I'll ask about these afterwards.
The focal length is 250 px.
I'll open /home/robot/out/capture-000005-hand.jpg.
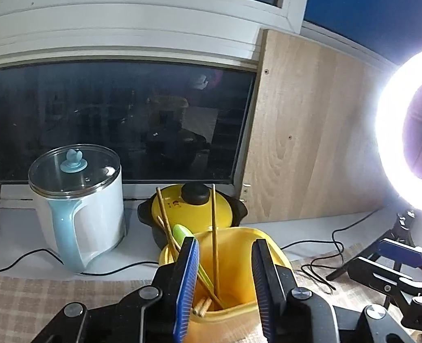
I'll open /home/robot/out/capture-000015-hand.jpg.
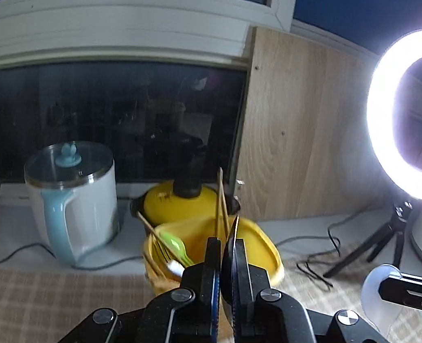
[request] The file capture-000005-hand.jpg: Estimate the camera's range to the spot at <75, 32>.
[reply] The range from the camera to the spot at <75, 32> is 336mm.
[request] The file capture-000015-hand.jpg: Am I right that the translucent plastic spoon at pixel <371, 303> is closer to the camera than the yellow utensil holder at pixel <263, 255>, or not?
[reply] yes
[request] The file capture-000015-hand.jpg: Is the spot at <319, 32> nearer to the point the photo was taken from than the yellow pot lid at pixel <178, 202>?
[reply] no
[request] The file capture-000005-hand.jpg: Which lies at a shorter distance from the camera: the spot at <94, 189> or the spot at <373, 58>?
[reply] Of the spot at <94, 189> and the spot at <373, 58>, nearest the camera position is the spot at <94, 189>.
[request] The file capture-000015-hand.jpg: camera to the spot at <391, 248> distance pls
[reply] From where the picture was taken, the spot at <391, 248> is about 507mm away.
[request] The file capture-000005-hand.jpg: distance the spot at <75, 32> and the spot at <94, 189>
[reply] The spot at <94, 189> lies at a distance from the spot at <75, 32> of about 272mm.
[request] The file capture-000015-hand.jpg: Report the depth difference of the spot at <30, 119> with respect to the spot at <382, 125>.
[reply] The additional distance from the camera to the spot at <30, 119>, beyond the spot at <382, 125>, is 168mm.
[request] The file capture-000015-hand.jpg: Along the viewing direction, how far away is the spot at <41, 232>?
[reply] Measured from the camera, the spot at <41, 232> is 364mm away.
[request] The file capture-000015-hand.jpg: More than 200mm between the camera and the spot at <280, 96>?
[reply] yes
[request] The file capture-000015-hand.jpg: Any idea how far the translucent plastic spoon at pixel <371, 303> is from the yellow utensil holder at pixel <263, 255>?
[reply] The yellow utensil holder at pixel <263, 255> lies at a distance from the translucent plastic spoon at pixel <371, 303> of about 159mm.
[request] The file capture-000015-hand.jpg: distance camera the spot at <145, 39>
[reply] The depth of the spot at <145, 39> is 395mm.
